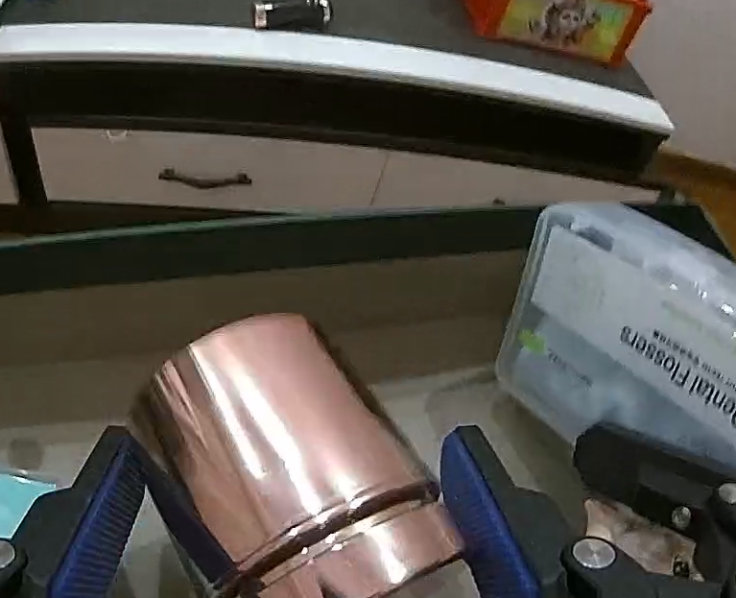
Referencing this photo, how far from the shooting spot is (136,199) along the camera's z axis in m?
0.982

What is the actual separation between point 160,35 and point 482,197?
2.042 feet

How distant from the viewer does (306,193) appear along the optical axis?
40.01 inches

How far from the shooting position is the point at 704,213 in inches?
7.44

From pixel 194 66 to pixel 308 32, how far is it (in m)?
0.191

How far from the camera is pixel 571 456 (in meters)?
0.186

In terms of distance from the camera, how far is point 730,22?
46.99 inches

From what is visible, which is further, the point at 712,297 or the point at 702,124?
the point at 702,124

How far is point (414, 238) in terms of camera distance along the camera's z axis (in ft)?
0.523

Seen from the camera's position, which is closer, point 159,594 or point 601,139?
point 159,594

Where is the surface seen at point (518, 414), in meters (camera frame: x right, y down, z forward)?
(0.051, 0.038, 0.190)

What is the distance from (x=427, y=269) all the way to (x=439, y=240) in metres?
0.010

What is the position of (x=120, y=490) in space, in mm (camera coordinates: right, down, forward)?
(-42, 34, 92)

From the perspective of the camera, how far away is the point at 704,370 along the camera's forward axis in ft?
0.393

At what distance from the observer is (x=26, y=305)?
0.426ft

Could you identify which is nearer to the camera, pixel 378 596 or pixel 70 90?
pixel 378 596

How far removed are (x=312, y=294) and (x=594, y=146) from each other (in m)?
1.015

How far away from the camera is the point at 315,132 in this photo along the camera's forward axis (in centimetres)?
90.7

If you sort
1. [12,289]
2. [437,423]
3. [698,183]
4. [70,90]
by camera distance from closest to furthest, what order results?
1. [12,289]
2. [437,423]
3. [70,90]
4. [698,183]

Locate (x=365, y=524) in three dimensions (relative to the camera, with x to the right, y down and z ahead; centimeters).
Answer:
(0.0, 3.4, 8.4)

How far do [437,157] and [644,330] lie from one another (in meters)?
0.875

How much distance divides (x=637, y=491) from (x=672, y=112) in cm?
164.0

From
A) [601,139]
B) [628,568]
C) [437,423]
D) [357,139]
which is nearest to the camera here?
[628,568]
